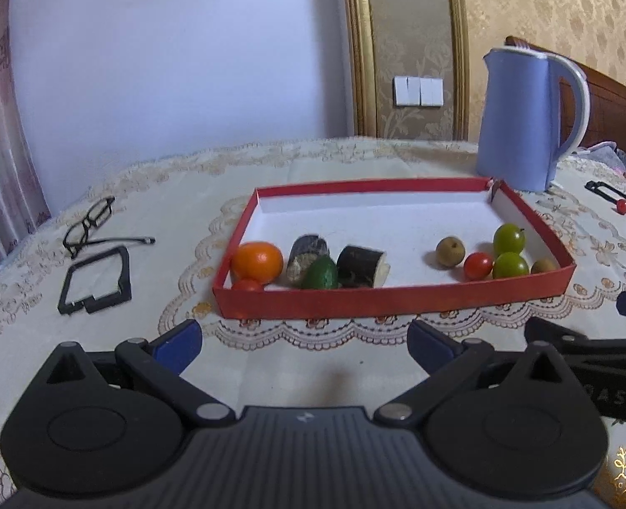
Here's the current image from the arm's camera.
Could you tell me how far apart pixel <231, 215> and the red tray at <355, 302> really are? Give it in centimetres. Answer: 23.8 centimeters
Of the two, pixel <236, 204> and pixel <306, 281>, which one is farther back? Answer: Pixel <236, 204>
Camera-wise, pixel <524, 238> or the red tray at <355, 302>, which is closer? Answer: The red tray at <355, 302>
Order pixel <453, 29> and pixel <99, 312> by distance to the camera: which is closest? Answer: Pixel <99, 312>
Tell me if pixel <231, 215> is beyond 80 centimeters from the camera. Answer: No
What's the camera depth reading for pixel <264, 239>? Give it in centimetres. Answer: 33.2 centimeters
